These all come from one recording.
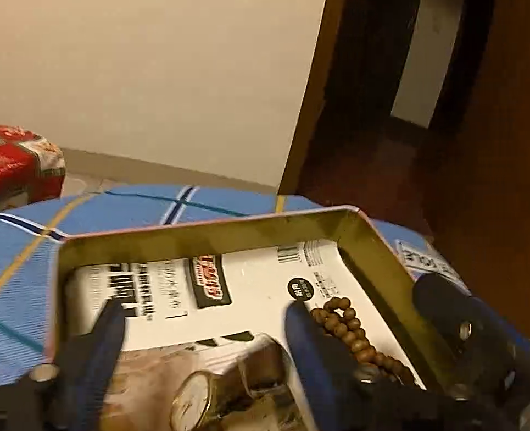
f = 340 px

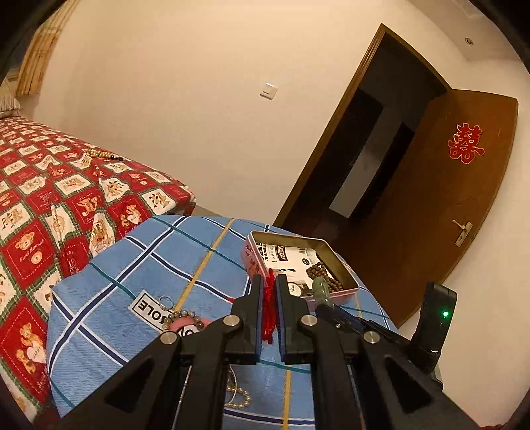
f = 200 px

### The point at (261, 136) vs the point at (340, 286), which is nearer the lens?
point at (340, 286)

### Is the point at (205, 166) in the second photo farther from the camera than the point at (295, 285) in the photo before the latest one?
Yes

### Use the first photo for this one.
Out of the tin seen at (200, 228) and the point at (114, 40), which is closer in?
tin seen at (200, 228)

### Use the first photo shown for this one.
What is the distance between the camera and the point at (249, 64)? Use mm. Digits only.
1069

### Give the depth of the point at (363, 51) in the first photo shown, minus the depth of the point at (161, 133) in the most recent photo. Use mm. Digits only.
1267

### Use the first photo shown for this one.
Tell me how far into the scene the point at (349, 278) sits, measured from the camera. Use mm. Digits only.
239

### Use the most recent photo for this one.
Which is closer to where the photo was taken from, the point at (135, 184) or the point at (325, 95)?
point at (135, 184)

